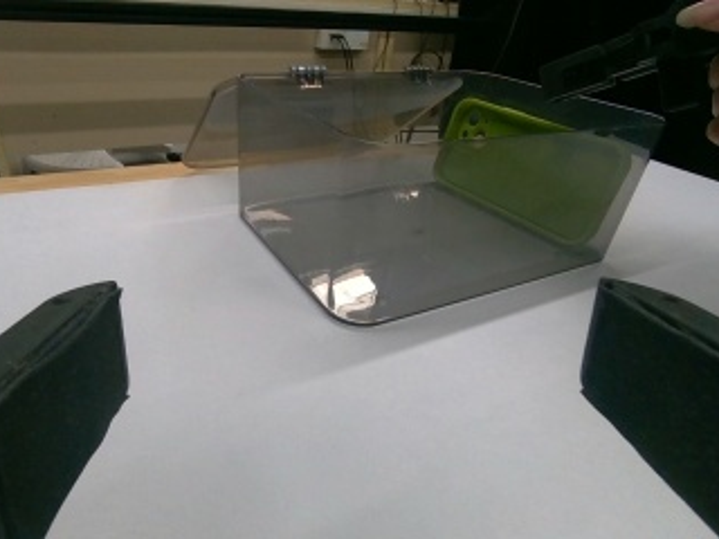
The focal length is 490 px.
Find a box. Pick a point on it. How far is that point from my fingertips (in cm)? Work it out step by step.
Where the fingertips would meet: at (346, 297), depth: about 11.2 cm
Box: at (434, 185), depth: about 22.5 cm
Forward = object depth - fingertip depth = 22.5 - 11.2 = 11.3 cm
Right of the fingertips: about 5.2 cm
Down from the fingertips: about -4.5 cm
Straight-line distance = sqrt(forward^2 + right^2 + down^2) = sqrt(11.3^2 + 5.2^2 + (-4.5)^2) = 13.2 cm
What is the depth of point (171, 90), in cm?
137.1
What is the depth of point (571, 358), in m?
0.25
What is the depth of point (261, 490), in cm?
17.0
